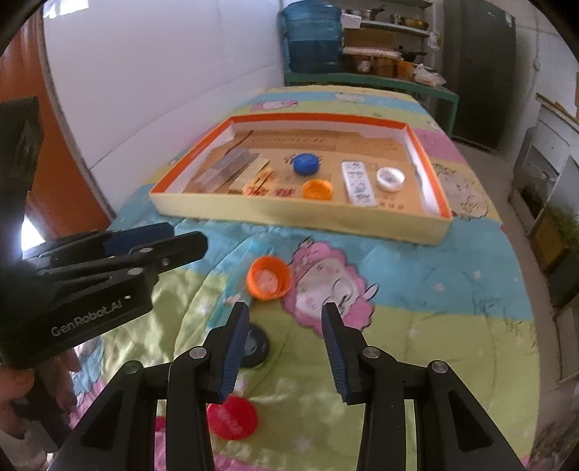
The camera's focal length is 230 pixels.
Measured from the camera, the farther of pixel x=230, y=259 and pixel x=168, y=220 is pixel x=168, y=220.
The direct distance between pixel x=230, y=259 and pixel x=475, y=271 works out to 219 mm.
In the depth comparison of pixel x=381, y=346 and pixel x=205, y=91, the closer one is pixel x=381, y=346.
Straight-line distance, pixel x=453, y=133 to pixel x=168, y=220: 2195 mm.
Pixel x=475, y=271 lies at roughly 155 mm from the camera.
In camera coordinates, pixel x=453, y=133 has a depth of 1499 mm.
Measured in 3D, the distance from pixel x=353, y=155 to pixel x=205, y=91 is 367 mm.
